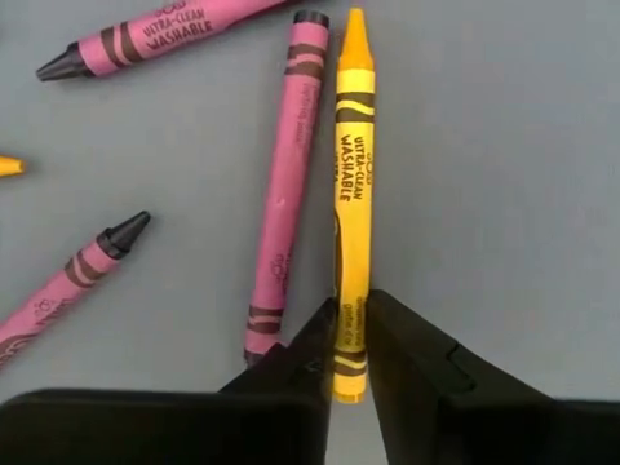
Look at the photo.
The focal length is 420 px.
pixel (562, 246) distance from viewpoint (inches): 4
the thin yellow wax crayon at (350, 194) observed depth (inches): 3
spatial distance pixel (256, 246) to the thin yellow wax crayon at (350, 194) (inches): 1
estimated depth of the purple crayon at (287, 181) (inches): 3
